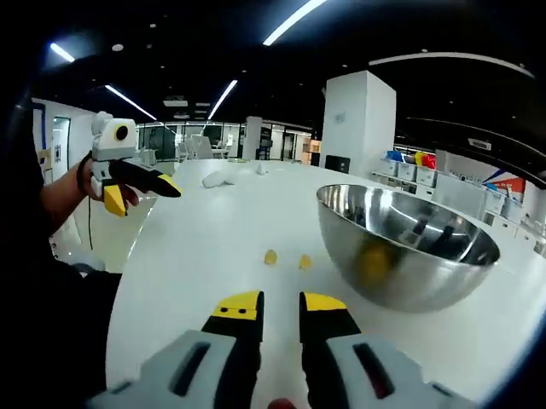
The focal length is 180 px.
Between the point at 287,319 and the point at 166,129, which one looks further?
the point at 166,129

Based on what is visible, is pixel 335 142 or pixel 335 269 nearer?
pixel 335 269

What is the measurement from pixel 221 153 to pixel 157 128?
3.208m

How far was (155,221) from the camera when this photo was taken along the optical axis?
26.0cm

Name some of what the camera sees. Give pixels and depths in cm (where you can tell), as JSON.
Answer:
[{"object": "stainless steel bowl", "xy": [409, 246]}, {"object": "white table", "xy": [196, 246], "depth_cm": 21.3}]

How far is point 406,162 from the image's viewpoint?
2.112 m

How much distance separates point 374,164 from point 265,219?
10.075 feet

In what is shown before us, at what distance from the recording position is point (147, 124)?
16.362 ft

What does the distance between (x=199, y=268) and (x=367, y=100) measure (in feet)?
10.518

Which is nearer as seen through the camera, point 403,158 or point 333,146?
point 403,158

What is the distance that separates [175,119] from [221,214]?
7.297m

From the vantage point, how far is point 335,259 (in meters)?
0.129

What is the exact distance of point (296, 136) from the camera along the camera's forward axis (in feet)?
18.930

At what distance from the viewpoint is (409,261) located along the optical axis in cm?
7.0

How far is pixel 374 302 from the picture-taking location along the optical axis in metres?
0.108

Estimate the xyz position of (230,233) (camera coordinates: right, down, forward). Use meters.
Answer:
(-0.077, 0.042, 0.262)

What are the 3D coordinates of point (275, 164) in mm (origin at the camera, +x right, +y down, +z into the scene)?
(-45, -314, 1369)

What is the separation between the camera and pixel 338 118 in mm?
2954
